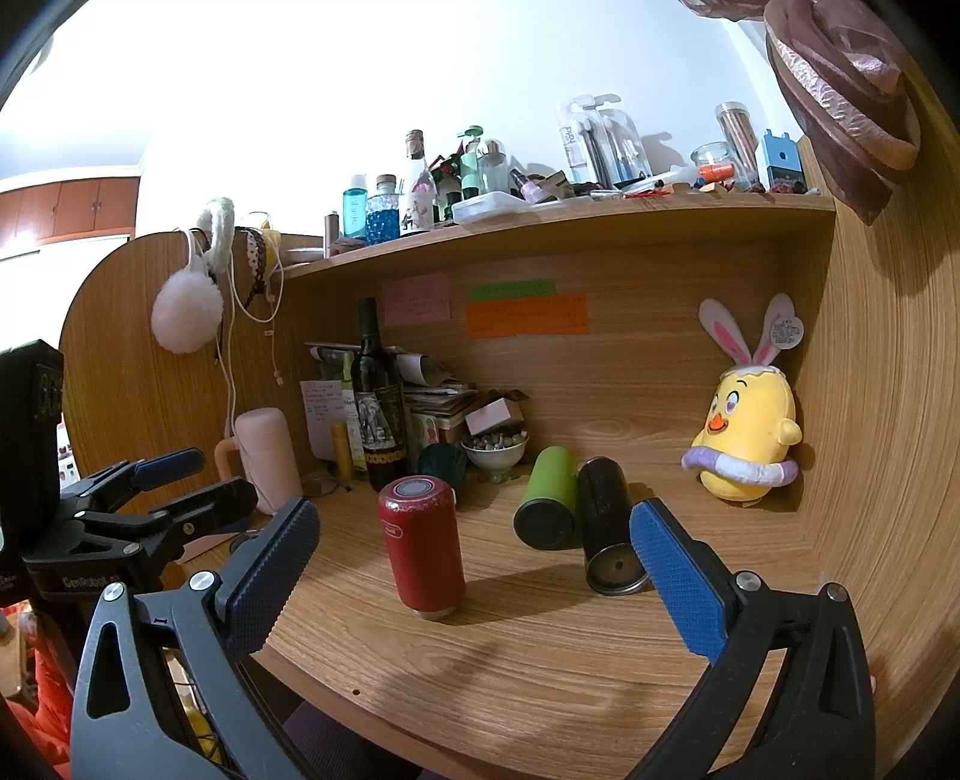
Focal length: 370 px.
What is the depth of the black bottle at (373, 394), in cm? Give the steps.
Real span ≈ 6.9 cm
Edge pixels: (355, 397), (401, 390)
Span in pixels = sqrt((401 - 355)^2 + (397 - 390)^2) = 47 px
Distance = focal length * real span / span in pixels = 370 * 6.9 / 47 = 54.3 cm
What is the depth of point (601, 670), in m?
0.21
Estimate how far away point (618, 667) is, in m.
0.21
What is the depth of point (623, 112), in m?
0.40
